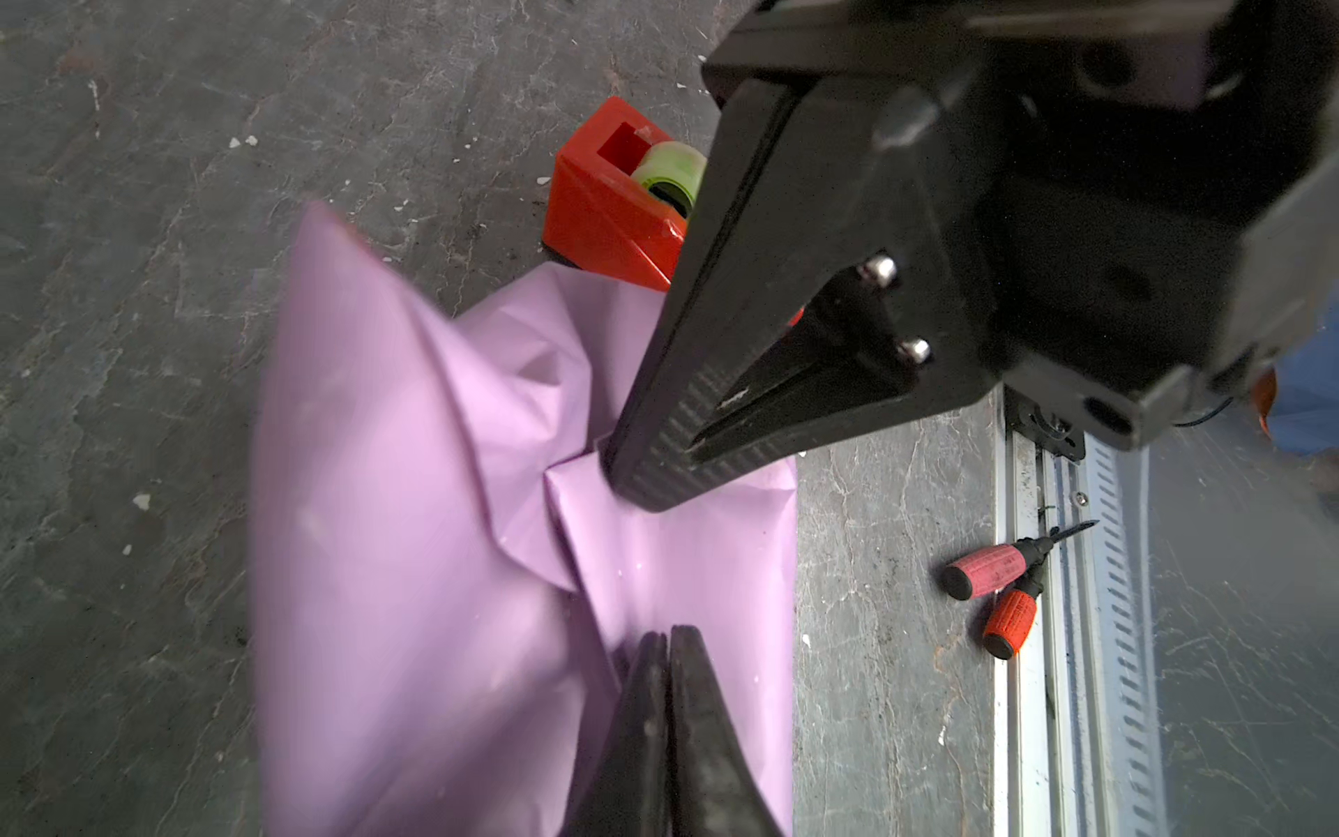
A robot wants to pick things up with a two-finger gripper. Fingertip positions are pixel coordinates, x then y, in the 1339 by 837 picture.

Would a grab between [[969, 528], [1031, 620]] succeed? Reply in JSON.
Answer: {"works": true}

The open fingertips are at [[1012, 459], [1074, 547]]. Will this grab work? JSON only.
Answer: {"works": false, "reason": "off_balance"}

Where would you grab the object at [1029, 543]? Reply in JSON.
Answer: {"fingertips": [[941, 524], [1029, 664]]}

